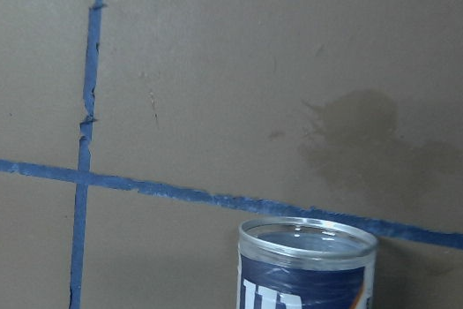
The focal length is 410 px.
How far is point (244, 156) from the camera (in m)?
0.278
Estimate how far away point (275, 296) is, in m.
0.205
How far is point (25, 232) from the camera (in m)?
0.326
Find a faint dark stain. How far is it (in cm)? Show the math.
Location: (355, 149)
Opposite edges: (310, 104), (426, 191)
Size in the image = √((426 − 310)² + (191 − 104)²) = 145 px
Physical size ≈ 9.0 cm
Depth = focal length × physical size ÷ size in the image = 410 × 9.0 ÷ 145 = 25.4 cm
